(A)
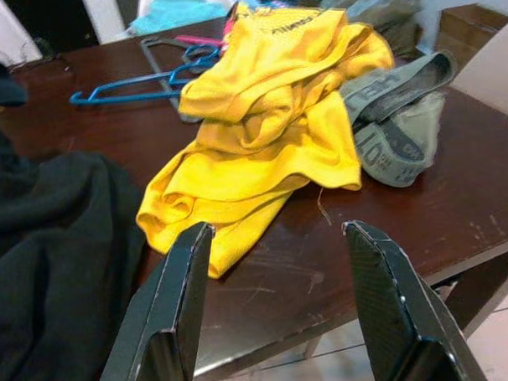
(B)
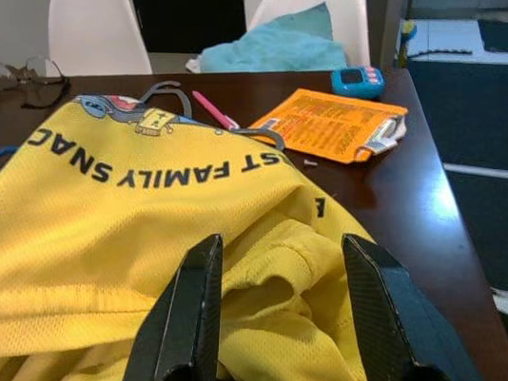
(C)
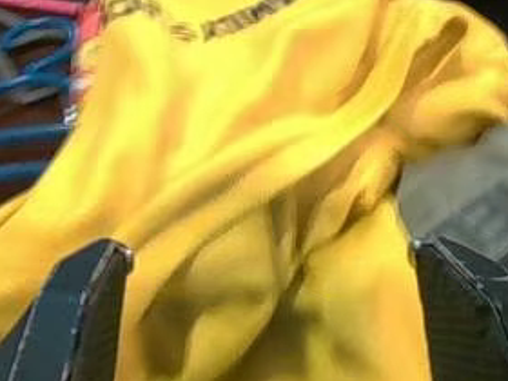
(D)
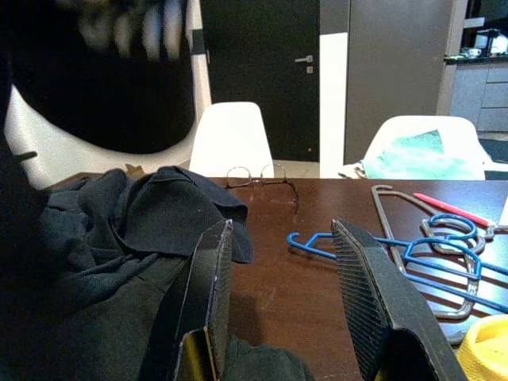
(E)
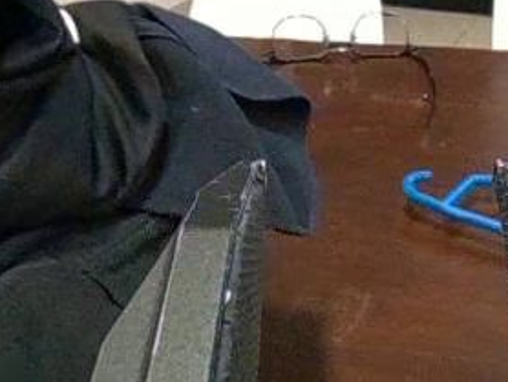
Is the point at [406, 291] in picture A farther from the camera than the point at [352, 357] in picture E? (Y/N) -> N.
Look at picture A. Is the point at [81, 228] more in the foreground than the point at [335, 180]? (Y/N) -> Y.
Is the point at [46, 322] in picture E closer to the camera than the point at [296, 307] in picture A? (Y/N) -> Y.
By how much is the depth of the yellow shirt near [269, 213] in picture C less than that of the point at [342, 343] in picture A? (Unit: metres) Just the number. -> 0.669
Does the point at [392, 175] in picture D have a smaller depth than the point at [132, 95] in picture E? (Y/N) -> N.
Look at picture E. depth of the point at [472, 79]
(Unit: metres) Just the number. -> 0.607
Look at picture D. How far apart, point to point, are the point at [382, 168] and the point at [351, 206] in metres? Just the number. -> 0.359
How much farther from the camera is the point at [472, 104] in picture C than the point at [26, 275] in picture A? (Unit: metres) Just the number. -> 0.139
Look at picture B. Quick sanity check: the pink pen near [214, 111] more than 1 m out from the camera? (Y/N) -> N.
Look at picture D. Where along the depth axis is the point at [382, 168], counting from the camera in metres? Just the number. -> 0.858
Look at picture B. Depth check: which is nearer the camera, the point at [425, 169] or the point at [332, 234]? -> point at [332, 234]
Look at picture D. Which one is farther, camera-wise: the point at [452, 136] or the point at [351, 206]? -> point at [452, 136]
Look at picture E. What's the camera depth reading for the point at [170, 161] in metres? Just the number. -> 0.258
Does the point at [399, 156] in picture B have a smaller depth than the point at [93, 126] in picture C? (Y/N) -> N.
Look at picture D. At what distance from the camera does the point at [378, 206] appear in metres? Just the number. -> 0.548
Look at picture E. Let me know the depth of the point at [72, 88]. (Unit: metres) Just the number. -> 0.230
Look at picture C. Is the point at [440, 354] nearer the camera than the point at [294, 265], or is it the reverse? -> point at [440, 354]
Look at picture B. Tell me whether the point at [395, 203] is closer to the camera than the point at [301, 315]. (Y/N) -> N.
